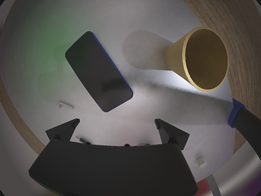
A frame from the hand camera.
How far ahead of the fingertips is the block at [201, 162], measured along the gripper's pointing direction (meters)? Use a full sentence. Counting only the direction the gripper points, the block at [201, 162] is ahead of the jaw tips by 0.039 metres.
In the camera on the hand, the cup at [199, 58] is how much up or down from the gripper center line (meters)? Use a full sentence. According to the wrist camera, the cup at [199, 58] sits relative to the claw's center line at 0.089 metres up.
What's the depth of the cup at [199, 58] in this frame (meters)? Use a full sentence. In camera coordinates, the cup at [199, 58] has a depth of 0.118 metres.
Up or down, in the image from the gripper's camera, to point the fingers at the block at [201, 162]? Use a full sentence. In the camera picture, the jaws need to travel toward the block at [201, 162] by going down.
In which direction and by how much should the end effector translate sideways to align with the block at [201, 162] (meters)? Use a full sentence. Compared with the fingertips, the block at [201, 162] sits off to the side by 0.291 metres to the right.
